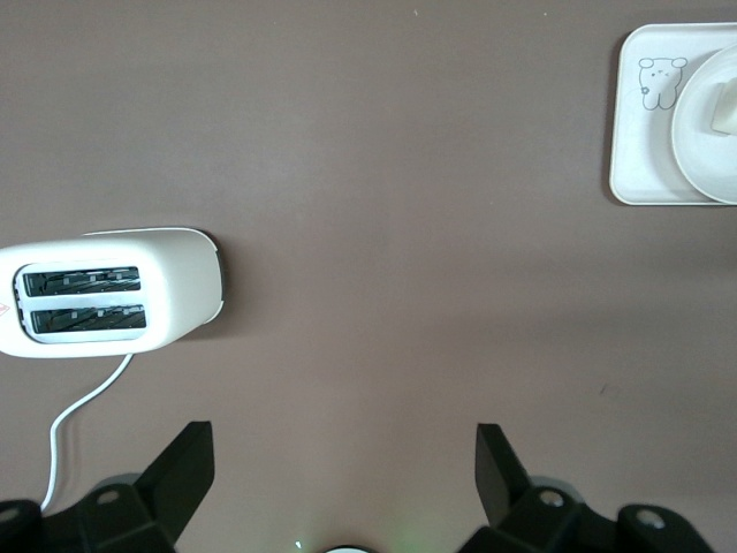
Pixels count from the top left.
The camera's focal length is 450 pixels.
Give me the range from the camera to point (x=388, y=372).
64.4 centimeters.
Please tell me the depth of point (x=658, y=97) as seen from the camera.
56.6 centimeters.
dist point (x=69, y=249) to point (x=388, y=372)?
42.0 centimeters.
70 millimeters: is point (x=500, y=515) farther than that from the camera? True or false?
True.
